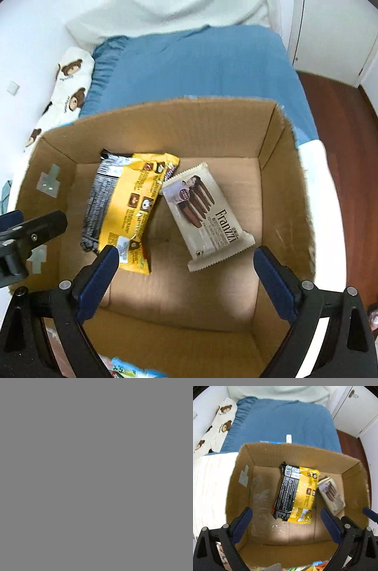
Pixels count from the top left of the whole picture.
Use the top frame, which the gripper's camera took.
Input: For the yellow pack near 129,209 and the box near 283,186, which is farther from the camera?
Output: That would be the yellow pack.
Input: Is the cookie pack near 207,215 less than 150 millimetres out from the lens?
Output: No
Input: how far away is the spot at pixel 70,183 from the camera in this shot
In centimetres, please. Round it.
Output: Depth: 28 centimetres.
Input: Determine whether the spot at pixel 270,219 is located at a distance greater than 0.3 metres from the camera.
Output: No
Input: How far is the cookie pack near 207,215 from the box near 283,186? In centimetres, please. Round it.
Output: About 9 centimetres, straight-line.
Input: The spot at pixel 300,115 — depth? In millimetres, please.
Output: 574 millimetres from the camera.
